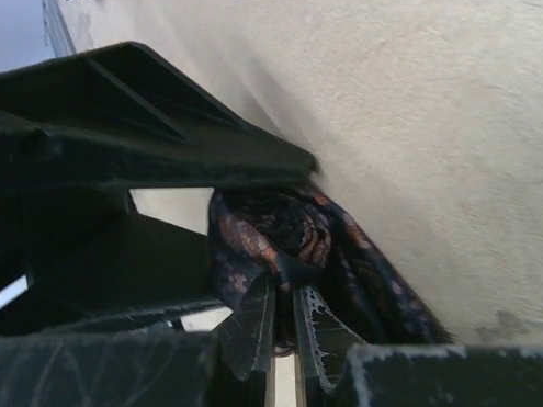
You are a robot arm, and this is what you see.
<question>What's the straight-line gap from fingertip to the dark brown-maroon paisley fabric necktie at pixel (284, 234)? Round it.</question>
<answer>0.02 metres</answer>
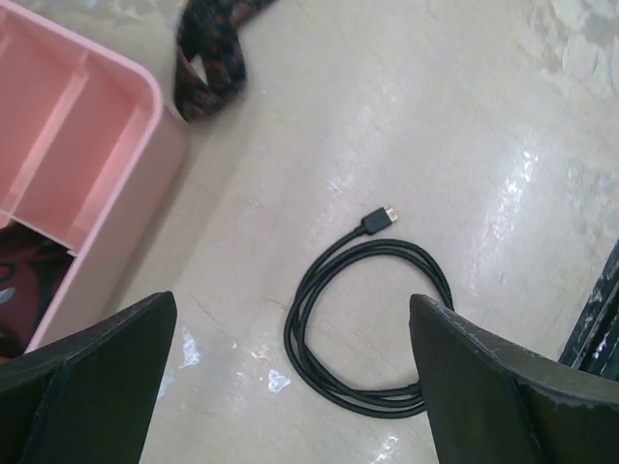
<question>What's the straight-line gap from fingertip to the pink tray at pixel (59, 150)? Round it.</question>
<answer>0.22 metres</answer>
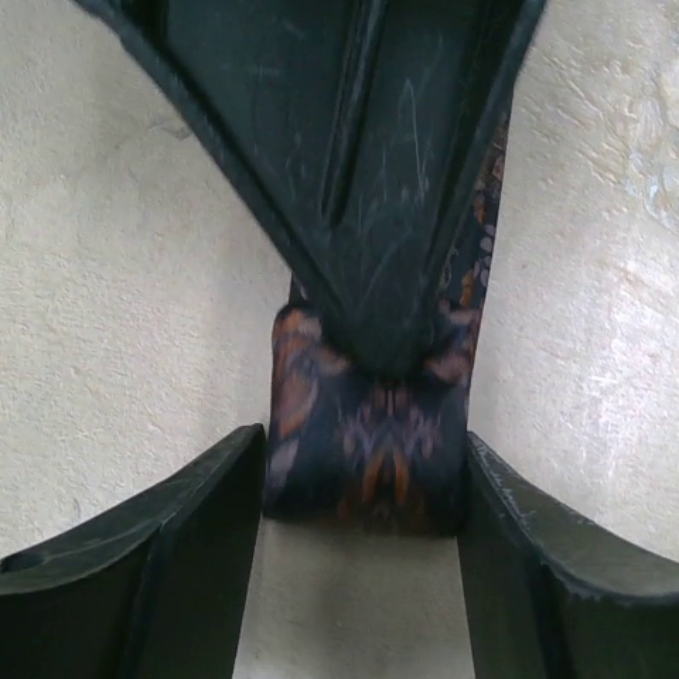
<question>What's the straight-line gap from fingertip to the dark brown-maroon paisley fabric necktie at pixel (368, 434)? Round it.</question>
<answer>0.03 metres</answer>
